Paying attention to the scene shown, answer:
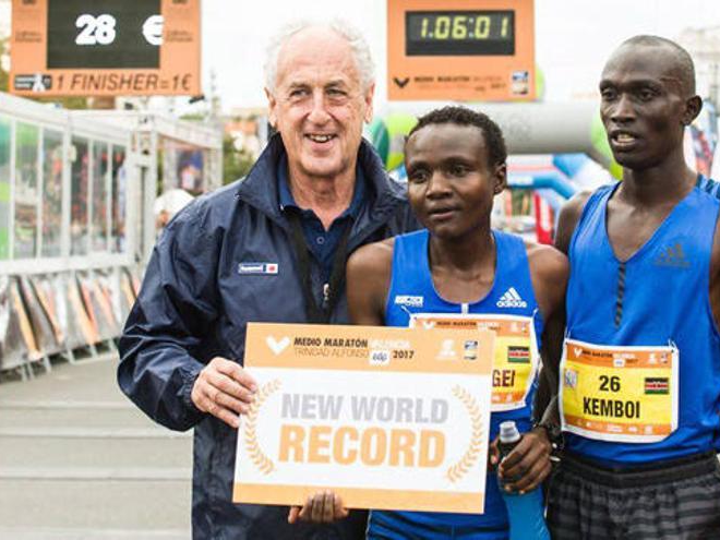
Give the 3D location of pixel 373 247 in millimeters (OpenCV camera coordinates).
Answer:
(31, -52, 3258)

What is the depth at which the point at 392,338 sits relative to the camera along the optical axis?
2.99 metres

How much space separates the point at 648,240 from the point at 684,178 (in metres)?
0.18

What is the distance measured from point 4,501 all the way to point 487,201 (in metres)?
5.65

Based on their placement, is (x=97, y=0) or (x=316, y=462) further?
(x=97, y=0)

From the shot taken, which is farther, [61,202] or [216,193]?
[61,202]

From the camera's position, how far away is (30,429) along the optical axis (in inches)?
429

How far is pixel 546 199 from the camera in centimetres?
3687

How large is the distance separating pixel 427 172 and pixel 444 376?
47 centimetres

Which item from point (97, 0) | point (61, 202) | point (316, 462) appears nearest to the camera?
point (316, 462)

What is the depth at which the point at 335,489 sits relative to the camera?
296 cm

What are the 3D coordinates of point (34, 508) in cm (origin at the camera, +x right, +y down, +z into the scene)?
(-178, 131, 790)

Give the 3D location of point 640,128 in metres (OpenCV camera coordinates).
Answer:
(0.63, -0.32, 3.18)

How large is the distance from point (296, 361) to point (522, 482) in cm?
54

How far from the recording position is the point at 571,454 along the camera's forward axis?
330 centimetres

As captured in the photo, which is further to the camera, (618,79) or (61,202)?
(61,202)

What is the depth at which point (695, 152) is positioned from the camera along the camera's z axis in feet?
110

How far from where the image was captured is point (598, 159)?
2199 cm

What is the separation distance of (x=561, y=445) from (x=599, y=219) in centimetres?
52

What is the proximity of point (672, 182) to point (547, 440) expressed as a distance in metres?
0.66

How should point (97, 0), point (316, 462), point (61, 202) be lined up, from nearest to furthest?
point (316, 462) → point (97, 0) → point (61, 202)

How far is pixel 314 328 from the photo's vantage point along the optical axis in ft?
9.90

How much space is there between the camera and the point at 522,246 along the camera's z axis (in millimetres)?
3221
